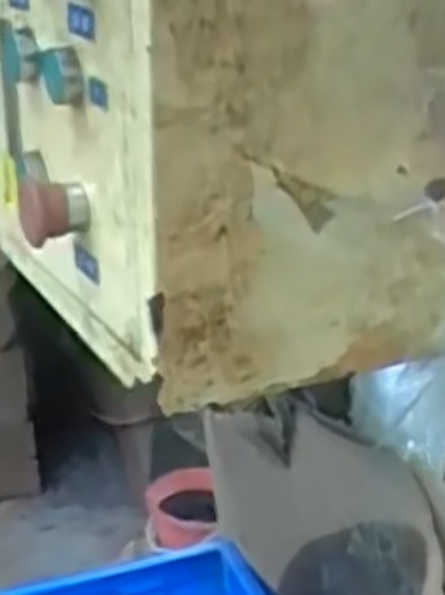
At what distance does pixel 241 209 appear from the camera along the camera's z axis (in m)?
0.540

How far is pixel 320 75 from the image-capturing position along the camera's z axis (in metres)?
0.540

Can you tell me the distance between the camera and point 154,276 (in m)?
0.534

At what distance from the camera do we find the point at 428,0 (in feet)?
1.800

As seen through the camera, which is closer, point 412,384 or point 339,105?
point 339,105

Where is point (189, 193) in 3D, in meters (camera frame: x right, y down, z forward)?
(-0.016, -0.051, 0.529)

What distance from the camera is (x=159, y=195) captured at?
20.66 inches

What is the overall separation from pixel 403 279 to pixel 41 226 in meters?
0.217

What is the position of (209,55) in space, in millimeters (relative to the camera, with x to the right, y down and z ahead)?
(-6, -111, 506)

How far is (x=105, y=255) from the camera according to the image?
606 mm

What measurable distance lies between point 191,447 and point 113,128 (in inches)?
67.65

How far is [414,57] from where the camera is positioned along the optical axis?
55.9 centimetres

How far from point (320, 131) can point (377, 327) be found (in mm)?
124

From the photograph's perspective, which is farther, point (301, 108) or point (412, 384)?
point (412, 384)

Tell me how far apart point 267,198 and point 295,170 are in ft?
0.067

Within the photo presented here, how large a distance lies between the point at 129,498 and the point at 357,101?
6.106ft

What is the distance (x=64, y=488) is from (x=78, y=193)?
76.69 inches

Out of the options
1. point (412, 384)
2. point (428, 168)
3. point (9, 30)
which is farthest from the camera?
point (9, 30)

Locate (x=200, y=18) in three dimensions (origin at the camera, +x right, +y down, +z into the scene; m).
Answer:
(-0.010, -0.126, 0.502)

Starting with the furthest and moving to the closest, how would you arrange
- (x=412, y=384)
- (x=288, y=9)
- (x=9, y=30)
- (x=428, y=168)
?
(x=9, y=30) → (x=412, y=384) → (x=428, y=168) → (x=288, y=9)

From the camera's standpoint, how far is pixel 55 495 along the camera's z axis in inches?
96.79

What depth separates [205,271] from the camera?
1.784 ft

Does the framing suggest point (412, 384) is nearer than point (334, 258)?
No
